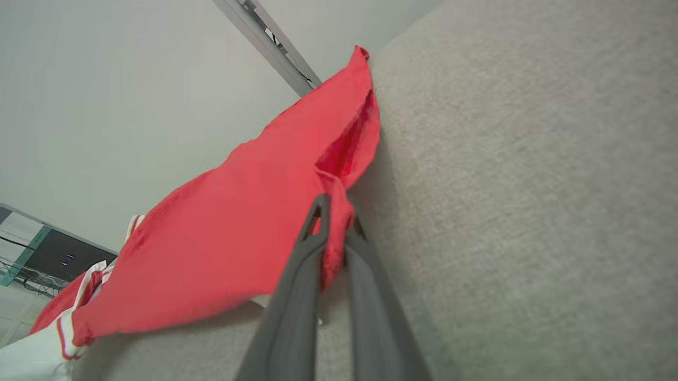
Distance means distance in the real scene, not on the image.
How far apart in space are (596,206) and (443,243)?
0.054 m

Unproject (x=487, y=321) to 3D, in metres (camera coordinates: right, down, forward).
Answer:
(0.052, 0.046, 0.087)

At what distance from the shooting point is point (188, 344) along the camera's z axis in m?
0.172

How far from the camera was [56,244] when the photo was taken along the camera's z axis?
1551mm

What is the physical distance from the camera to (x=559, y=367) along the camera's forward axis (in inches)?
2.77

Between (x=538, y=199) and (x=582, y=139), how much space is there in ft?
0.106

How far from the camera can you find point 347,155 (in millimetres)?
163

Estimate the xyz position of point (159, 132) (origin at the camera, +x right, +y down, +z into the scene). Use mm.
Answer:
(-458, -142, 656)

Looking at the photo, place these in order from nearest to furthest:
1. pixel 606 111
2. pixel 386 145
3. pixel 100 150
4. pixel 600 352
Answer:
pixel 600 352 < pixel 606 111 < pixel 386 145 < pixel 100 150

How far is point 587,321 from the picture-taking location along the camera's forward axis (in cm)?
7.2

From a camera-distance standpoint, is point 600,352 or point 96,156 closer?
point 600,352

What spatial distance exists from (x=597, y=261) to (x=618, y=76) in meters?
0.087

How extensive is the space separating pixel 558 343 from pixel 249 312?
0.480ft

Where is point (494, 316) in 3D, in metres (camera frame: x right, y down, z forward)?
(0.054, 0.044, 0.086)

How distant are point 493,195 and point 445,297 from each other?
48mm

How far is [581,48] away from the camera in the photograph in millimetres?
125

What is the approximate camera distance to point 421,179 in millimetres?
136

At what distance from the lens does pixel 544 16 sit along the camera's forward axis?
0.511 ft

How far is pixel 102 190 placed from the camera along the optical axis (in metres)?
0.769

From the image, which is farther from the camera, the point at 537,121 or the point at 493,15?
the point at 493,15

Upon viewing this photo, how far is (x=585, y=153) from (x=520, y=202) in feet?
0.102

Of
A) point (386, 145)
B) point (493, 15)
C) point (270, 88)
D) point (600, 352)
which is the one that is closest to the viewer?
point (600, 352)

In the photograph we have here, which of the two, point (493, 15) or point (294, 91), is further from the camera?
point (294, 91)
